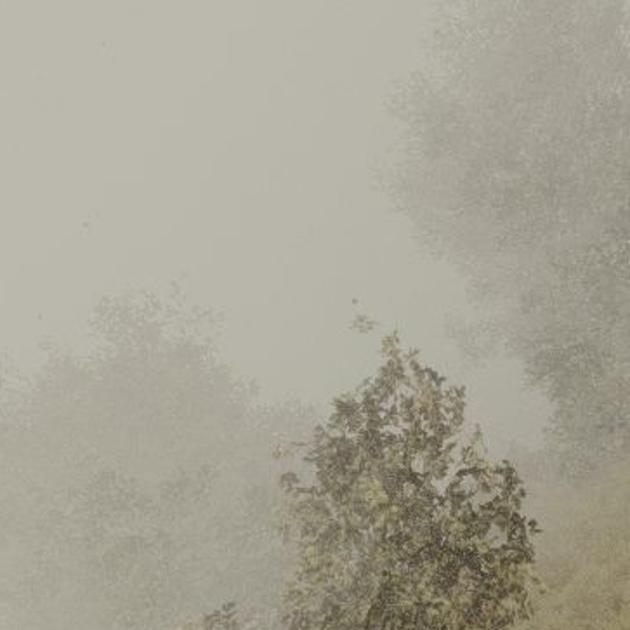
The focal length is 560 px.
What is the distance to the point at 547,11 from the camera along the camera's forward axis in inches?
736

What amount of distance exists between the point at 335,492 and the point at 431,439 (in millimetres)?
1608

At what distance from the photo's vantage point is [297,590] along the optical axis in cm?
825

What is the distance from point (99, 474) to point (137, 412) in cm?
370

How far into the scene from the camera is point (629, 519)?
481 inches

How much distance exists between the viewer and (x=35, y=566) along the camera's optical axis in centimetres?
1786

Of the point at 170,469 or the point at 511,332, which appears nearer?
the point at 170,469

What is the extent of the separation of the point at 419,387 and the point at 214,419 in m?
14.8

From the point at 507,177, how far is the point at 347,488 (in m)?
12.2

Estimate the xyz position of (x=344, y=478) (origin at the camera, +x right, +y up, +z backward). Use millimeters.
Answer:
(490, -2389, -8144)

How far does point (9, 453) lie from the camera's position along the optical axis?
1890 cm

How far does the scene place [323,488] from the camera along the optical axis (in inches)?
384

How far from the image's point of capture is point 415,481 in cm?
704

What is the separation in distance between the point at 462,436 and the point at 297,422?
14357 mm

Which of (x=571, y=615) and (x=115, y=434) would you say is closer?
(x=571, y=615)

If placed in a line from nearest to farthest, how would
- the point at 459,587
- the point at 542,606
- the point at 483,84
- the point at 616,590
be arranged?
the point at 459,587, the point at 616,590, the point at 542,606, the point at 483,84

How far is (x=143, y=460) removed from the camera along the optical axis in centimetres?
2149

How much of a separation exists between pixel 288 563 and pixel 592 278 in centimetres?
1444

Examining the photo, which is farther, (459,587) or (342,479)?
(342,479)

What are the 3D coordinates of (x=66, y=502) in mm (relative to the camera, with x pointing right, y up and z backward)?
(-7166, -5605, -18044)

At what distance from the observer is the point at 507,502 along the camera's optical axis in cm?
708

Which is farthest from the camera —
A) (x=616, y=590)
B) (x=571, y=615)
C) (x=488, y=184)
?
(x=488, y=184)

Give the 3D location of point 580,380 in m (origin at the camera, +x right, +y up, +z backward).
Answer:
(8.86, -2.20, -17.21)
